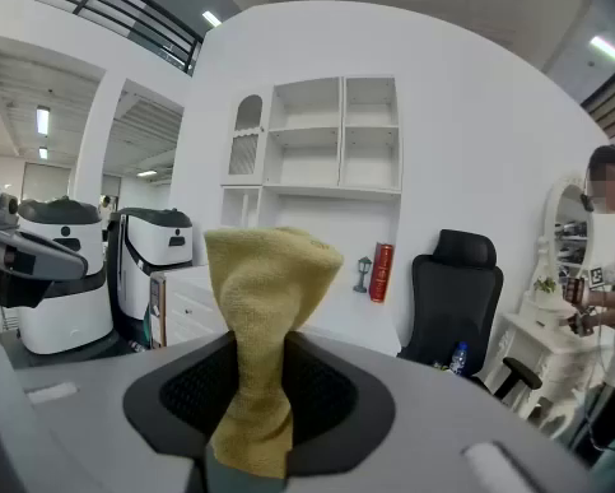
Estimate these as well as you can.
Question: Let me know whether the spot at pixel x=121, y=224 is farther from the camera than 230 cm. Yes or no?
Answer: no

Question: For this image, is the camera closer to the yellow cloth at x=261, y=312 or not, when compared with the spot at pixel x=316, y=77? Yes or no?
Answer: yes

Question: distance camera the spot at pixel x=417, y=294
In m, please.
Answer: 0.925 m

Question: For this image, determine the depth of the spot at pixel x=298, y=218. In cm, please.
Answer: 120.8 cm

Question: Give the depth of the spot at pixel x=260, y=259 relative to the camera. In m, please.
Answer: 0.096 m

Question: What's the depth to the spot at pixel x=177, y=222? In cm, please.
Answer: 123.0 cm

